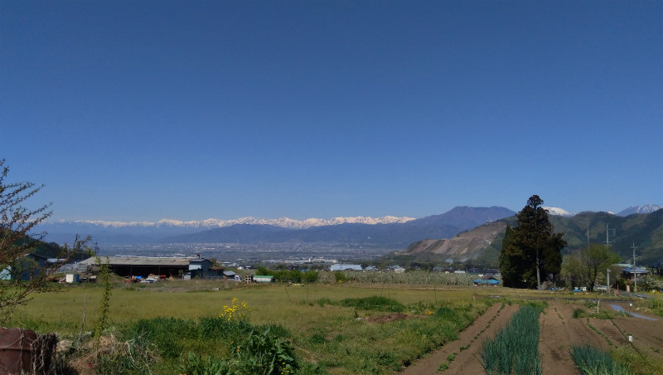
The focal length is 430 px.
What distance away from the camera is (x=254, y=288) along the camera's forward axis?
50.7 meters

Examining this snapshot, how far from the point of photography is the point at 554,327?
21094 millimetres

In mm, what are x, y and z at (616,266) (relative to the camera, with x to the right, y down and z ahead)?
(45139, 12549, 67812)

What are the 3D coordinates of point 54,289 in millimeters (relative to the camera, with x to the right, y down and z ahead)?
(-4423, 1633, 6824)

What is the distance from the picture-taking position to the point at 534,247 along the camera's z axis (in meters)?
52.5

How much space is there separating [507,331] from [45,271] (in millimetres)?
13307

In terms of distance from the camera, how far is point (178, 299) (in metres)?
31.6

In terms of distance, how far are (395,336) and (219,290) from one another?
111 feet

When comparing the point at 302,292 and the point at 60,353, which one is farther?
the point at 302,292

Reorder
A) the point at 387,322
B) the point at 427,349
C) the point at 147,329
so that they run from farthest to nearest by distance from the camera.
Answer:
the point at 387,322
the point at 427,349
the point at 147,329

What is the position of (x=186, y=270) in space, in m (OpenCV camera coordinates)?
(-22.81, 13.06, 67.06)

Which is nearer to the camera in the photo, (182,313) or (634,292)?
(182,313)

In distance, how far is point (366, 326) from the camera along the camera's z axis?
59.1 feet

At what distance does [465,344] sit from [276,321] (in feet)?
27.1

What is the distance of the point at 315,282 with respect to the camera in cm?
6575

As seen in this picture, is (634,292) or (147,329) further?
(634,292)

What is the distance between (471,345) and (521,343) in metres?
4.31

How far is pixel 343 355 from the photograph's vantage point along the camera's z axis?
12125 mm

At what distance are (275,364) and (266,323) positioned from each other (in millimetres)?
8816

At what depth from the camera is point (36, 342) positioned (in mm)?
7203

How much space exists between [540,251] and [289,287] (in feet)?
104

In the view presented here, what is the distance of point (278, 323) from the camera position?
59.1 ft

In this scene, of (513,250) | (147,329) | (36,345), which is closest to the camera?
(36,345)
